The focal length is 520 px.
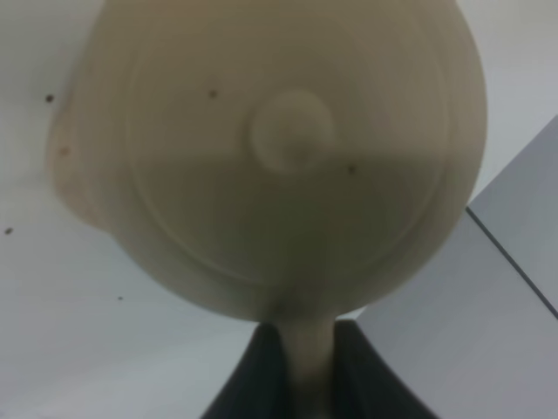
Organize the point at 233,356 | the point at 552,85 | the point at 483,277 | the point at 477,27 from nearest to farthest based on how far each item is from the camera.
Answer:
the point at 477,27, the point at 552,85, the point at 233,356, the point at 483,277

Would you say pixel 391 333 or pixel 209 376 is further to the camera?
pixel 391 333

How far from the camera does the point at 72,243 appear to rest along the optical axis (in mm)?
248

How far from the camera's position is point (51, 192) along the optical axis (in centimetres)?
21.9

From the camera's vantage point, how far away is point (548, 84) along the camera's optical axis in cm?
36.8

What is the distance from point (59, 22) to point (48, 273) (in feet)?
0.424

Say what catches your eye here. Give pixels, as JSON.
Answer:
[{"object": "brown teapot", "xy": [279, 157]}]

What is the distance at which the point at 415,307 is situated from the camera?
0.596 m

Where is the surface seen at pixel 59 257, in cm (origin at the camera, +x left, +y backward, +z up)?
(10.3, -25.0, -2.1)

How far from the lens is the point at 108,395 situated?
0.384 metres

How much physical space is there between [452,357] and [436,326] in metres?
0.035

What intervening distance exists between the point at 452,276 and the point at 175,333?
0.330m

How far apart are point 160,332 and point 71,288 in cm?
9.8

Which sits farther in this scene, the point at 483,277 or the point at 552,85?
the point at 483,277

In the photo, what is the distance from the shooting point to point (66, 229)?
0.239m

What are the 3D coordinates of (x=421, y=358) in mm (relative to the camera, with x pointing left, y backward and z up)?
(-160, -587, -161)

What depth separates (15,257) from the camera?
23.5cm

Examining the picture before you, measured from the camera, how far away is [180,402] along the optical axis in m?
0.469
